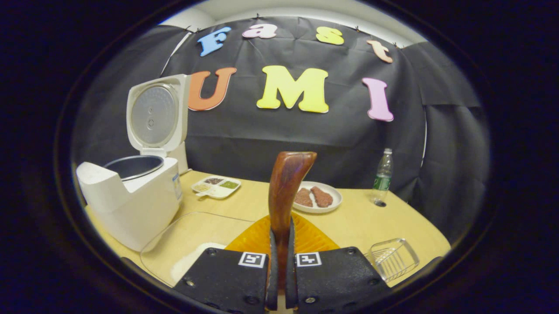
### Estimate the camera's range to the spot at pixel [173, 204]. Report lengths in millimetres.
Approximately 241 millimetres.

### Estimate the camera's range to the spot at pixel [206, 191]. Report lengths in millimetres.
Approximately 422 millimetres.

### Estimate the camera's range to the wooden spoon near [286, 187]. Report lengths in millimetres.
Approximately 93 millimetres.

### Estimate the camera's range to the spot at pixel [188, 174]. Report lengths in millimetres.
Approximately 582 millimetres.

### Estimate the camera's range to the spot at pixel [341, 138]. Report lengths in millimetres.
Approximately 644 millimetres.

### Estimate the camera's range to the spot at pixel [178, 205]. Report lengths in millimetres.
Approximately 273 millimetres.

